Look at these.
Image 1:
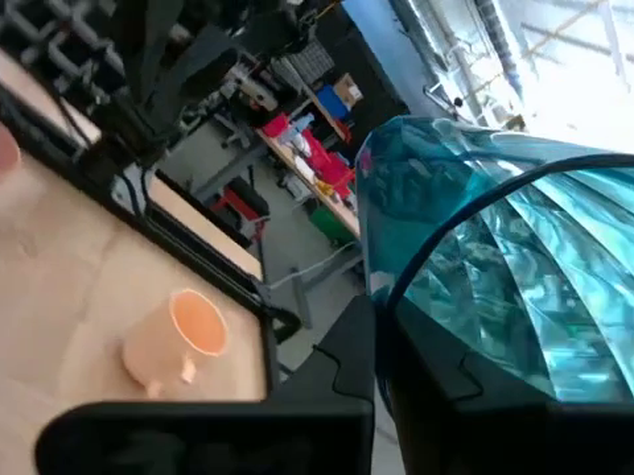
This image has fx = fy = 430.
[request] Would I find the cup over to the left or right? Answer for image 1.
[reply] left
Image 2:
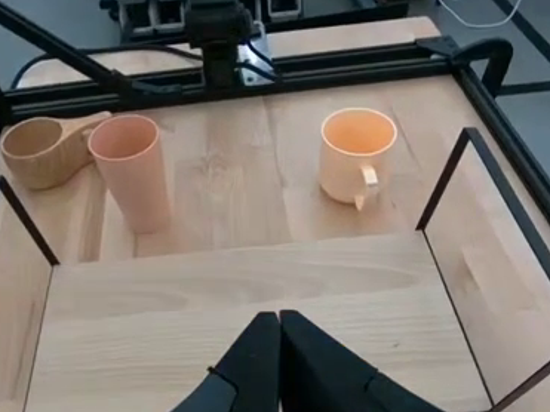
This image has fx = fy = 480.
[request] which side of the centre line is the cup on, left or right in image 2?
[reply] right
